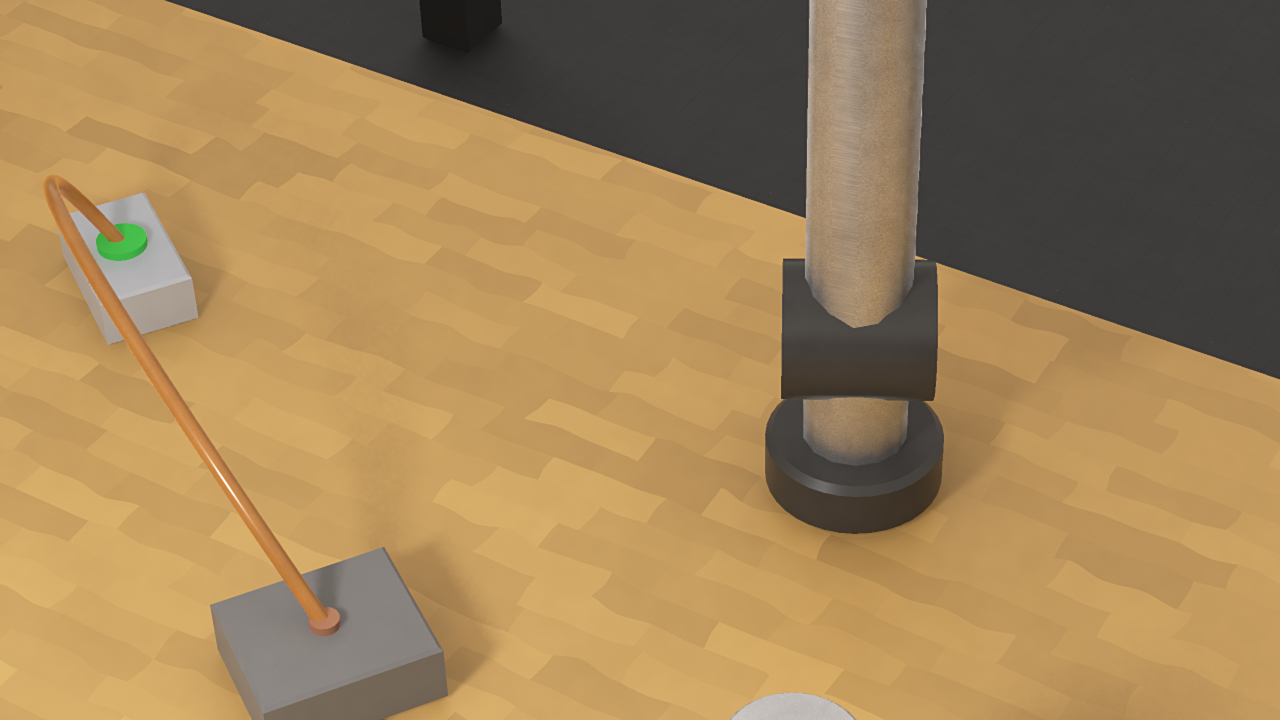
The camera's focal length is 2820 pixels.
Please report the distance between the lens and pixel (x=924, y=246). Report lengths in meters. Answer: 2.92m, roughly.
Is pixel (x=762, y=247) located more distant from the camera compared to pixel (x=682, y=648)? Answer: Yes.
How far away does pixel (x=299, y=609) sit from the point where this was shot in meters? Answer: Estimated at 1.43m.
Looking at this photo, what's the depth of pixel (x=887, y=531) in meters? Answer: I'd estimate 1.51m.
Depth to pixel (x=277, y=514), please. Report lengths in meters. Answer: It's about 1.53m away.
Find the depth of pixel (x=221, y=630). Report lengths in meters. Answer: The depth is 1.42m.
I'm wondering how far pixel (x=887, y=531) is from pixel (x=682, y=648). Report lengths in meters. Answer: Somewhere around 0.14m.
